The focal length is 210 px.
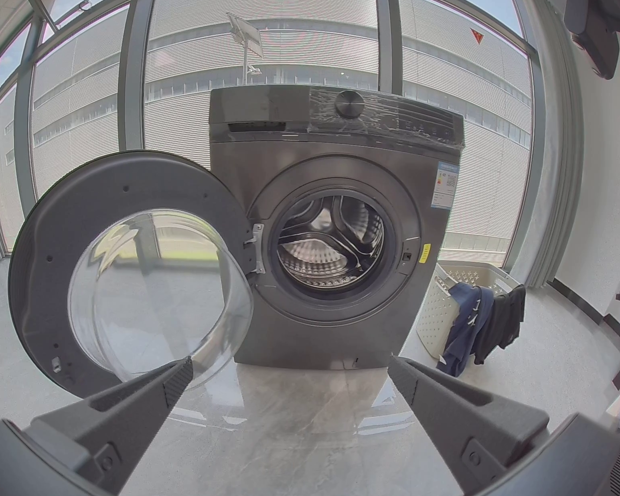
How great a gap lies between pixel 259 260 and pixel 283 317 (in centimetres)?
18.7

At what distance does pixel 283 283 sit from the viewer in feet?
1.776

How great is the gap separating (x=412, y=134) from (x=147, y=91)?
1.463m

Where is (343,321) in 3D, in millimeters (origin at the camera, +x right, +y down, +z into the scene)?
(101, 215, 591)

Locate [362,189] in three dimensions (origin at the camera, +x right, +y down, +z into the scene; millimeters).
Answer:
(119, -130, 456)

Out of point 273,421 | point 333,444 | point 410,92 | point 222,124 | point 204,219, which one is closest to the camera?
point 204,219

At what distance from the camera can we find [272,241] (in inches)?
19.34

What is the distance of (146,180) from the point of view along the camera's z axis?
0.221 metres

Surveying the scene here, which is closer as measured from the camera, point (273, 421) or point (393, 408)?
point (273, 421)

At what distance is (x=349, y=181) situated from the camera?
44.7cm

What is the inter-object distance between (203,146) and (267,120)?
3.000 feet

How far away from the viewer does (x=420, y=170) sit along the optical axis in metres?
0.437

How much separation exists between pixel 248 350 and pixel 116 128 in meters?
1.508

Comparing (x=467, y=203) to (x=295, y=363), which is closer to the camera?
(x=295, y=363)

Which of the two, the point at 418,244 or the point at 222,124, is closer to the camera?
the point at 222,124

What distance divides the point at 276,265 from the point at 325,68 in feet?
3.659

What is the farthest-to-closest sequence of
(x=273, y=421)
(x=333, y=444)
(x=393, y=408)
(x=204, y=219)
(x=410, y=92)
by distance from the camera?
(x=410, y=92), (x=393, y=408), (x=273, y=421), (x=333, y=444), (x=204, y=219)

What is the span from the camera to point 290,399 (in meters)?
0.572

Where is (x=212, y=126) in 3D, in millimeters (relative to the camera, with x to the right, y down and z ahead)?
(-201, -262, 377)

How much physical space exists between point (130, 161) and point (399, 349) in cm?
85.2

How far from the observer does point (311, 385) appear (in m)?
0.626

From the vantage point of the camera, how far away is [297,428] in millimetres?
483

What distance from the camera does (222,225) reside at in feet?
1.182
